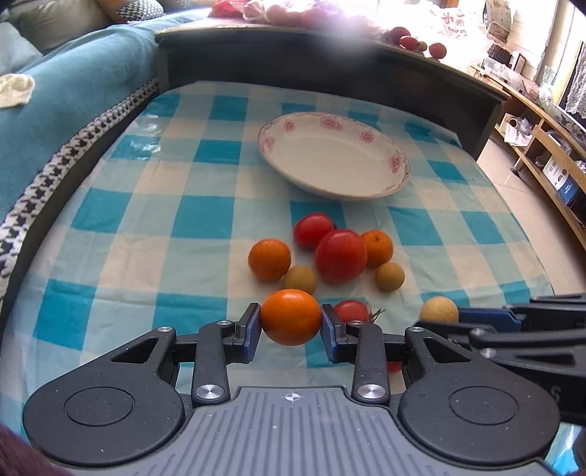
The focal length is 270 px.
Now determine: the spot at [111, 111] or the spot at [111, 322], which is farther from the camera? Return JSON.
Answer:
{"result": "spot at [111, 111]"}
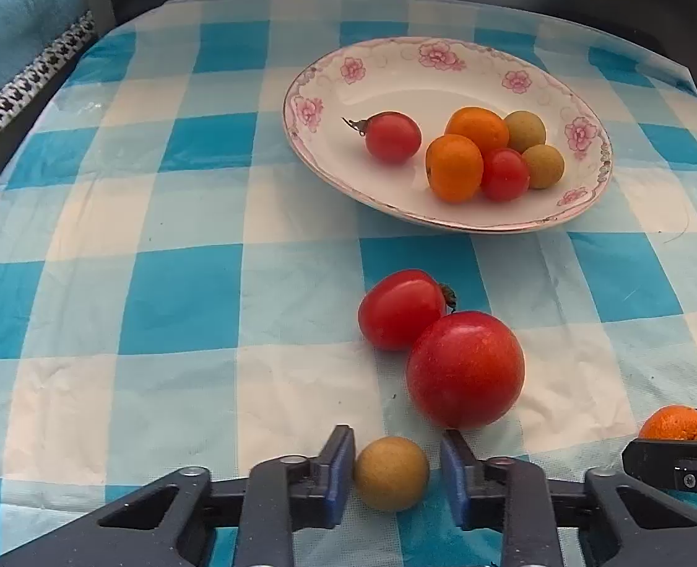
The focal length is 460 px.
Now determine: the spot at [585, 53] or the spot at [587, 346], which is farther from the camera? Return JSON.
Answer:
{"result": "spot at [585, 53]"}
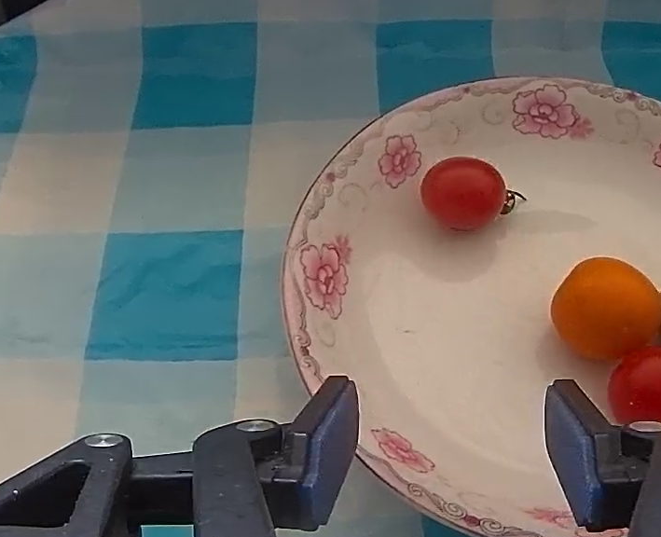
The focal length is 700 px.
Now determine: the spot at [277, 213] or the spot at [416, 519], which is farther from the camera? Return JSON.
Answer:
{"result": "spot at [277, 213]"}
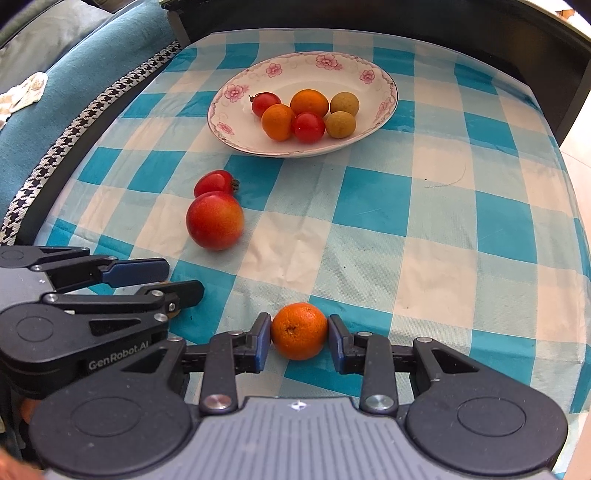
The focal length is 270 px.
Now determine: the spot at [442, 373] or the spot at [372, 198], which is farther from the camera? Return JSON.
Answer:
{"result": "spot at [372, 198]"}
